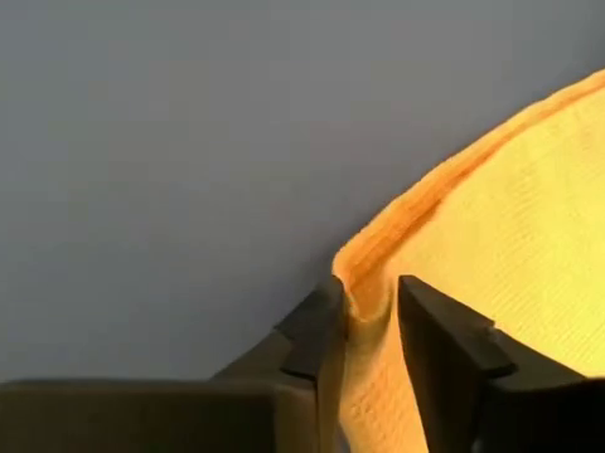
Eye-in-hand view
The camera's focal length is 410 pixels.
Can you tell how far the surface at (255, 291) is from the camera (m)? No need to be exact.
0.13

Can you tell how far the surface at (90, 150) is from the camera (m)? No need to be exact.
0.11

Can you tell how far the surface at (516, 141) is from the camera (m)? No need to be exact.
0.16

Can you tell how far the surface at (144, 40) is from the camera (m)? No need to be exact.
0.12

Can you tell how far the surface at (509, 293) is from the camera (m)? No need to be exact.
0.15

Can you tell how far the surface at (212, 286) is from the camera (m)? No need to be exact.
0.13

